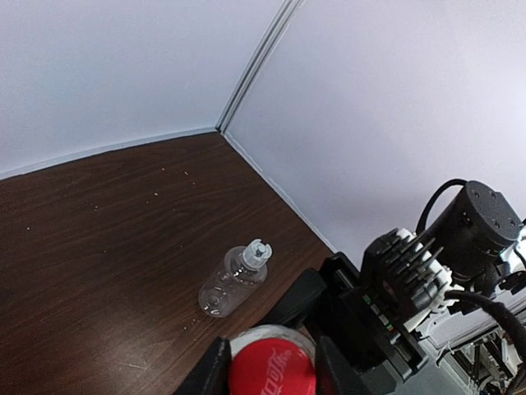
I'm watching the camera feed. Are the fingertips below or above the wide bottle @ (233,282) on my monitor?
Below
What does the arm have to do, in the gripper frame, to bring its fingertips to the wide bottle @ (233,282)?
5.7 centimetres to the left, 16.8 centimetres down, 23.6 centimetres forward
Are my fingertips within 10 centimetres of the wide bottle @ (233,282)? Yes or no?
No
